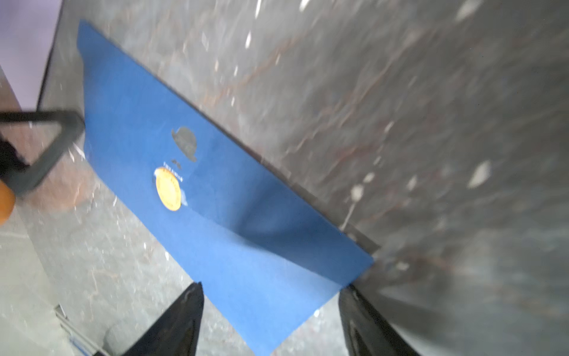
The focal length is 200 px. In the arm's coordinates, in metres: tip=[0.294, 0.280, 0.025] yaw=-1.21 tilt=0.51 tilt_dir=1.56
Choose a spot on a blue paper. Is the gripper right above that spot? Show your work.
Blue paper: at (271, 260)
Going straight down, the gripper lands at: (287, 272)
Gap right in the image ≈ -0.009 m
Gap up in the image ≈ 0.004 m
Image right, in the arm's axes = (cos(yaw), sin(yaw)) = (cos(-1.21), sin(-1.21)) = (0.353, -0.936)
Image up, in the arm's axes = (-sin(yaw), cos(yaw)) = (0.936, 0.353)
Move = gap right · image right + gap up · image up = -0.009 · (0.353, -0.936) + 0.004 · (0.936, 0.353) = (0.001, 0.010) m
Target = tip + move = (0.294, 0.280) + (0.001, 0.010) = (0.295, 0.290) m
Length of the move = √(0.001² + 0.010²) = 0.010 m
Lined up (within 0.02 m)? 0.010 < 0.02, so yes
